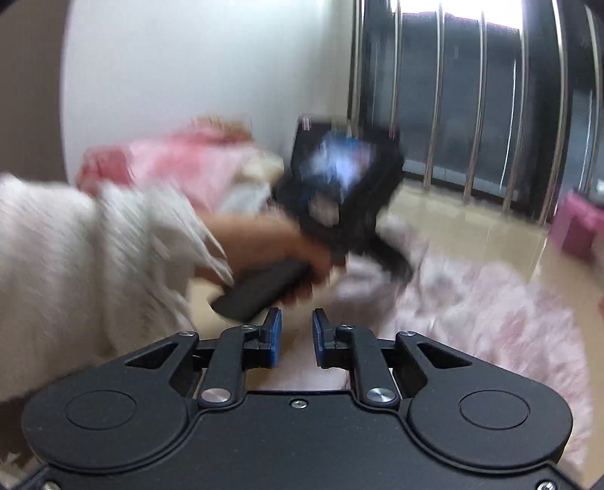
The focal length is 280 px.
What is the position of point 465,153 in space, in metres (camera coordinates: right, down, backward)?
(0.507, -0.277, -0.706)

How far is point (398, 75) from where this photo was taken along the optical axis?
71.3cm

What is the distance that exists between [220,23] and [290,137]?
416 millimetres

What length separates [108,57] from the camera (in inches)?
12.88

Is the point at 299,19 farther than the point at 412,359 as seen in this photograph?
Yes

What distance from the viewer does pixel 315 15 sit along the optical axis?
70.2 cm

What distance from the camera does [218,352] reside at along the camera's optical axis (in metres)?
0.075

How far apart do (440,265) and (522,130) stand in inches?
22.51

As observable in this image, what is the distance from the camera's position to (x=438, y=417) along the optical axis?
4.4cm

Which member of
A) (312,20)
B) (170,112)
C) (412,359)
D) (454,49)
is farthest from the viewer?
(312,20)

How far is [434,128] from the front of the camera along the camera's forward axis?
0.702m

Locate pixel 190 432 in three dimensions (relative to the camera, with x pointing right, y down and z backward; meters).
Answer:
(-0.021, 0.037, -0.043)

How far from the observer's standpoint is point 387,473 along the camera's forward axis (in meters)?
0.033

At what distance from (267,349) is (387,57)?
987mm

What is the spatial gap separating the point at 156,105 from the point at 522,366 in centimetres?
67.0

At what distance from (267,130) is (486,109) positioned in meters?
0.665

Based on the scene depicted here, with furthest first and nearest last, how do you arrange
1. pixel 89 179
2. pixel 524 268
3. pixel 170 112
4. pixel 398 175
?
1. pixel 170 112
2. pixel 524 268
3. pixel 89 179
4. pixel 398 175

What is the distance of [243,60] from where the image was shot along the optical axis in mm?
579

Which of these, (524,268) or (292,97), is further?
(292,97)

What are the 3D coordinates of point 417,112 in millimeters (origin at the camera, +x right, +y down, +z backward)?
(378, -419, -757)

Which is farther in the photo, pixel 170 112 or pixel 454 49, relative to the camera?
pixel 454 49

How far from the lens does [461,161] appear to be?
2.379ft

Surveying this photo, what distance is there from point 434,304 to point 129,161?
46.0cm
